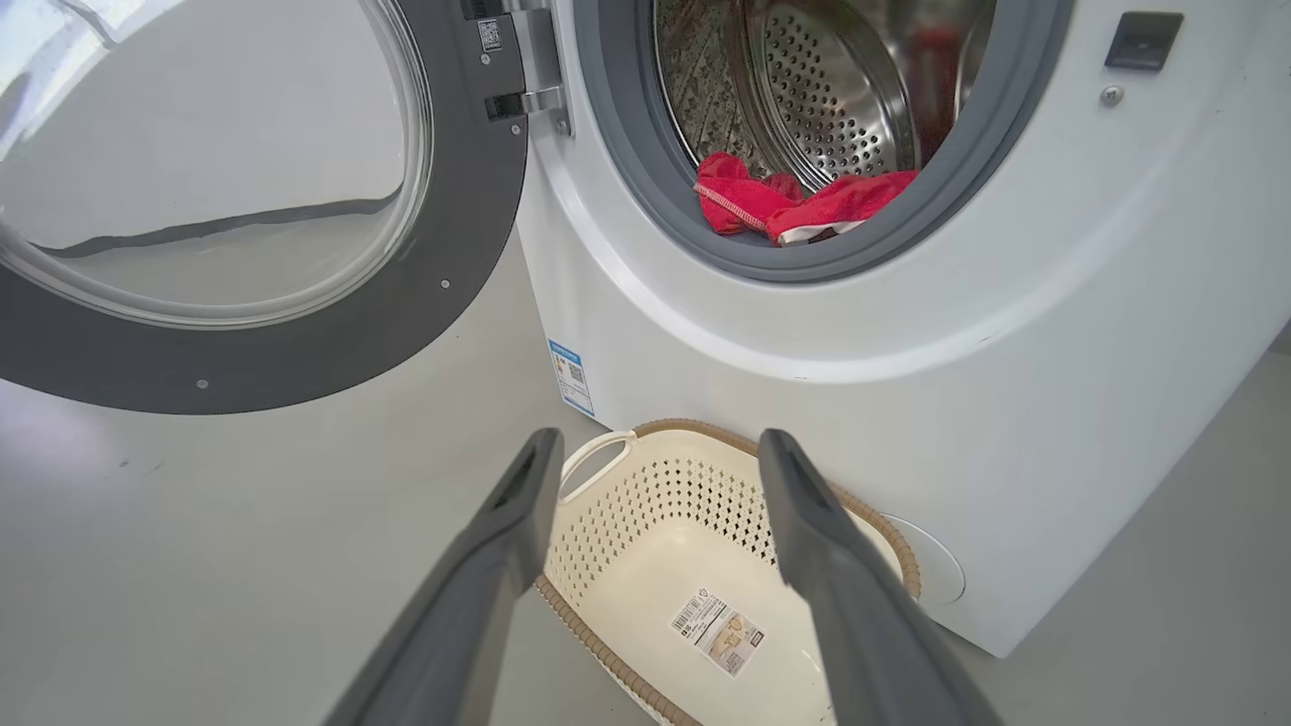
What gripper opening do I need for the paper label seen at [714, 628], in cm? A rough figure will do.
5 cm
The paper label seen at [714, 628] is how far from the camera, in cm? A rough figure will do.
49 cm
